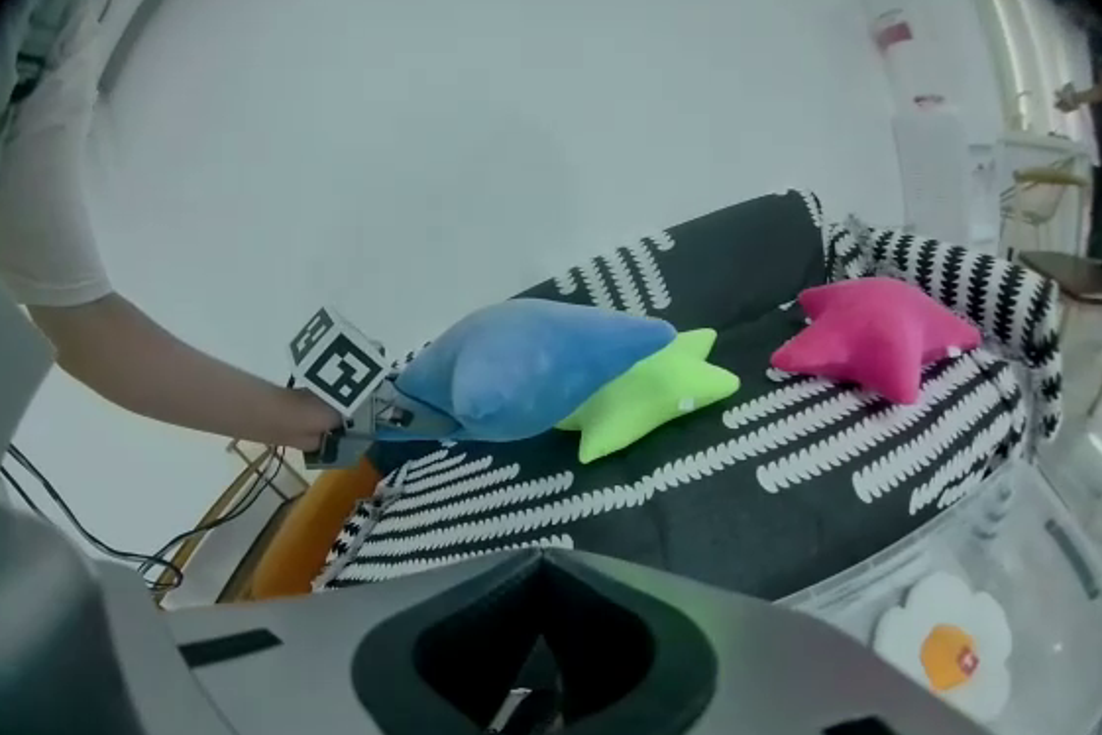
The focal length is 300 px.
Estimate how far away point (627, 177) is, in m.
0.634
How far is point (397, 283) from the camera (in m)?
0.760
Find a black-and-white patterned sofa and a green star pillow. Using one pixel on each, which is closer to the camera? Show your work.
Black-and-white patterned sofa: at (712, 480), depth ≈ 40.0 cm
Green star pillow: at (653, 394), depth ≈ 46.4 cm
Depths: 40.0 < 46.4
Answer: black-and-white patterned sofa
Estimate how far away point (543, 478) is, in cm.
56.4
